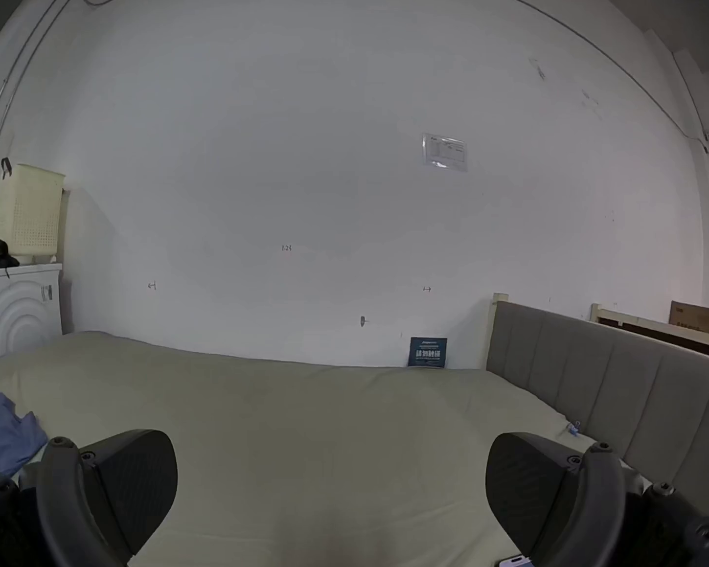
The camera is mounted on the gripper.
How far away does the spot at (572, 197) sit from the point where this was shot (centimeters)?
123.9 cm
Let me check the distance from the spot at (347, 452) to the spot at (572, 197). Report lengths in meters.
1.689 m
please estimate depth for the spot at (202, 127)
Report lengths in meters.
1.010 m
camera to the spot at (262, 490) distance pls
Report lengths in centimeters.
37.1 cm
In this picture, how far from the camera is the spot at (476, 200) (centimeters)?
117.4 cm
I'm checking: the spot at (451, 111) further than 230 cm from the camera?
no
